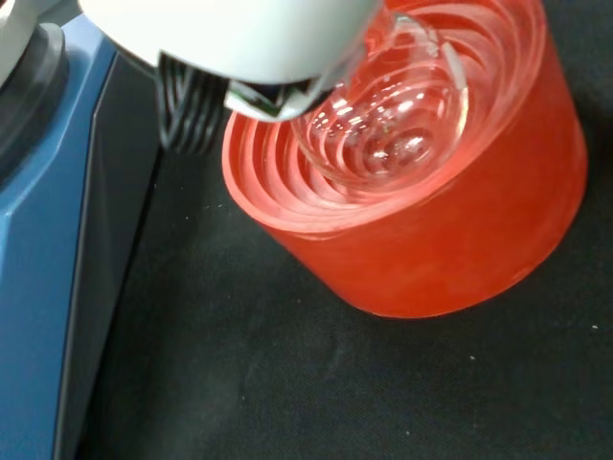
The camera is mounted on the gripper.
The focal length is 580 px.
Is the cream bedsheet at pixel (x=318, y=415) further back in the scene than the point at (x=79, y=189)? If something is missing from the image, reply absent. absent
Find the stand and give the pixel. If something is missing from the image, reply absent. (x=432, y=248)
